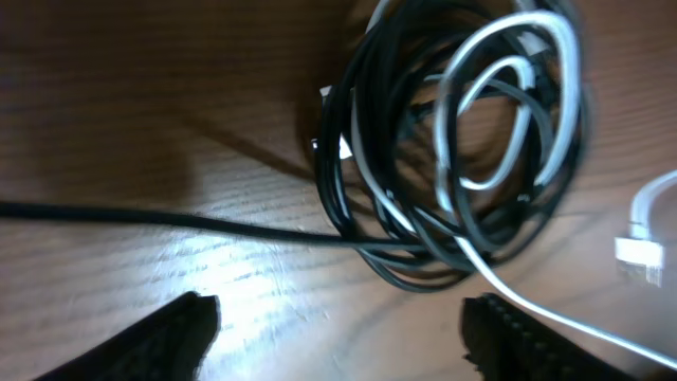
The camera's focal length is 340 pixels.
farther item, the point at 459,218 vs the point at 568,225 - the point at 568,225
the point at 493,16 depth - 14.7 cm
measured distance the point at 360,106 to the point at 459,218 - 5.7 cm
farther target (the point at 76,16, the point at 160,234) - the point at 160,234
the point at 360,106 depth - 12.1 cm
